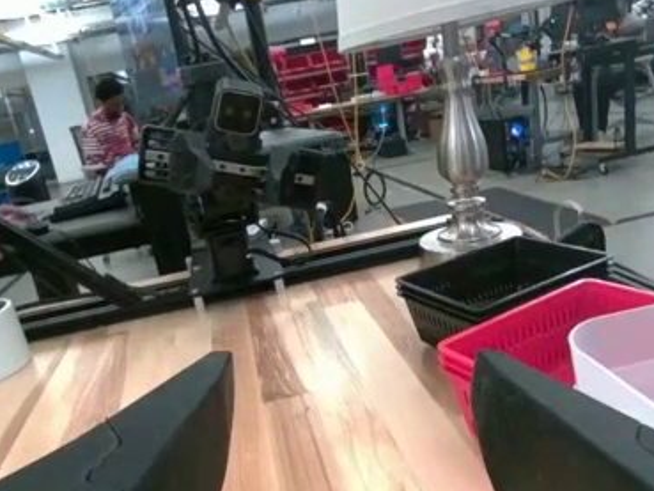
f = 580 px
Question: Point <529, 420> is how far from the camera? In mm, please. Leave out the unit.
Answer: 83

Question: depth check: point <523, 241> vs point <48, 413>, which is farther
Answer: point <523, 241>

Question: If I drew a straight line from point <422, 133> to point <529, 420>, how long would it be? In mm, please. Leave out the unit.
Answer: 4872

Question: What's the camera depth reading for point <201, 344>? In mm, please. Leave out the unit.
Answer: 640

